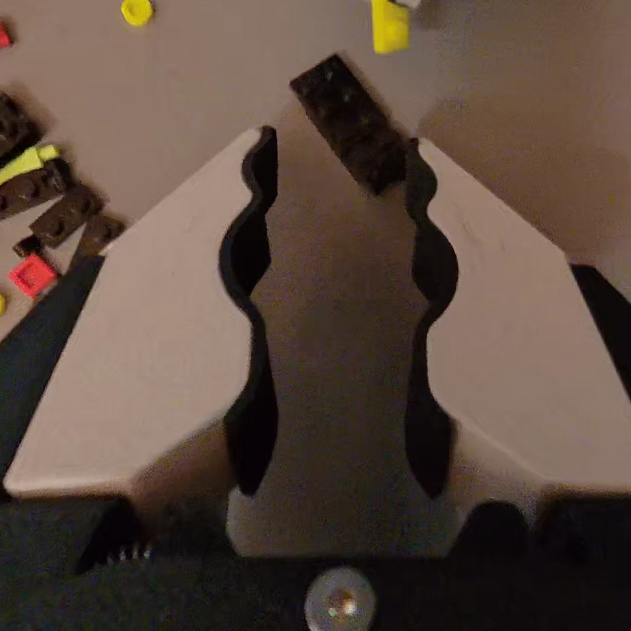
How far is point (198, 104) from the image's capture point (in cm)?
15.6

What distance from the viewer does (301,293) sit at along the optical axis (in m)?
0.16

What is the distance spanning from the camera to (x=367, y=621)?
5.7 centimetres

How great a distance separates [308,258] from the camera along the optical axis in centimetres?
15.7

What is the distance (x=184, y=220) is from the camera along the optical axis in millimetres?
103

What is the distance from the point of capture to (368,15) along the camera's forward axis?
16.0 cm

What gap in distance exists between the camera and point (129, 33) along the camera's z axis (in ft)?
0.51

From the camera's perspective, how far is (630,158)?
16.5cm
